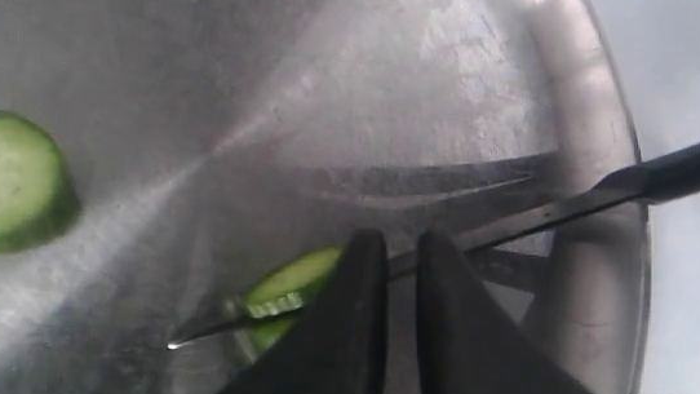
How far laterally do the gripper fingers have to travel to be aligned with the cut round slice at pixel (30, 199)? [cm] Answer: In the left-right direction, the cut round slice at pixel (30, 199) is displaced from the claw by 7.3 cm to the left.
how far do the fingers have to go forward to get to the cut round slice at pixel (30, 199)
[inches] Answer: The fingertips would come level with the cut round slice at pixel (30, 199) after a forward move of 0.4 in.
